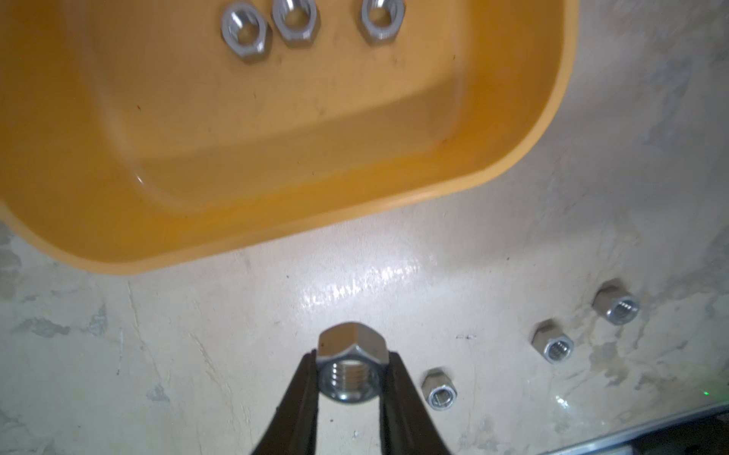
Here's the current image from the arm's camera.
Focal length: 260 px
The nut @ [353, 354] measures 23 millimetres across.
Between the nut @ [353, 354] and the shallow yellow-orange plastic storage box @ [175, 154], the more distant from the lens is the shallow yellow-orange plastic storage box.
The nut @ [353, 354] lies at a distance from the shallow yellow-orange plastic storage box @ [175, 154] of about 149 millimetres.
